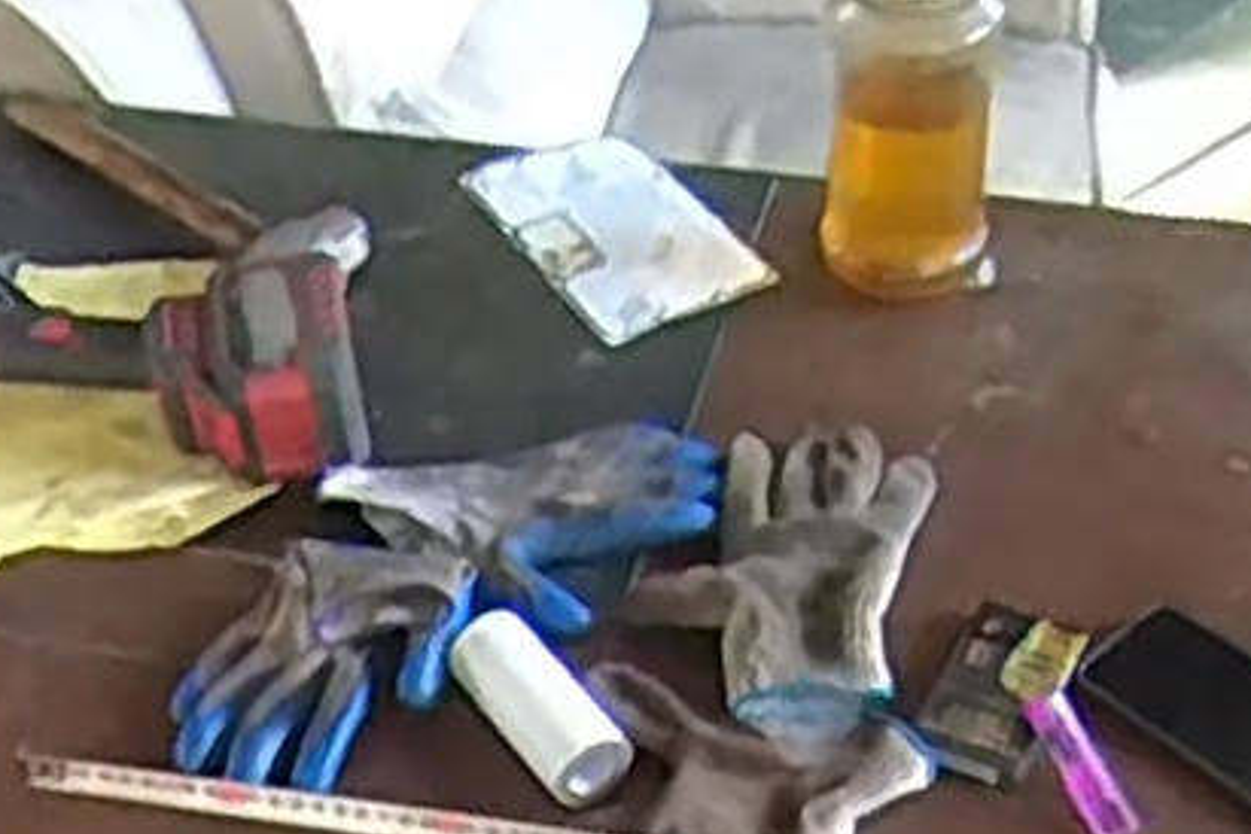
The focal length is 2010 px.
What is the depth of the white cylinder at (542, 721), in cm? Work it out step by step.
Edges: (469, 622), (612, 791)
Physical size ≈ 10.4 cm
Apparent size = √((612 − 469)² + (791 − 622)²) = 221 px
Distance from the camera = focal length × physical size / apparent size = 2010 × 10.4 / 221 = 94.6 cm
